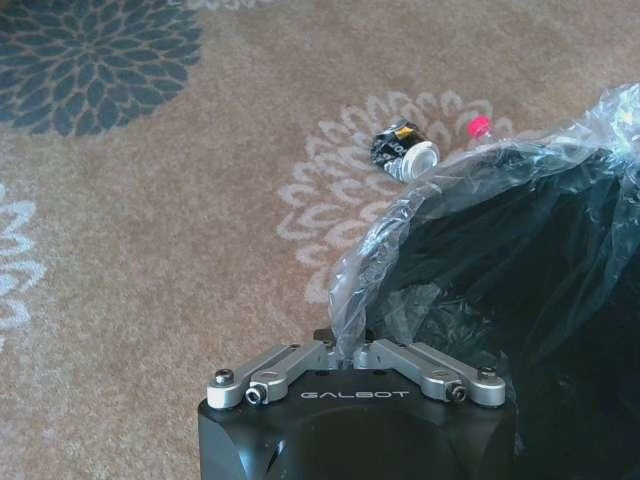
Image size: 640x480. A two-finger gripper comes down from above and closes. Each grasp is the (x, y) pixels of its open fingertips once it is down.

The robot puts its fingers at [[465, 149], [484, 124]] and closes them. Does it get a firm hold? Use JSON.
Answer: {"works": true}

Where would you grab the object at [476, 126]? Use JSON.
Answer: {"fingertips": [[458, 143], [497, 129]]}

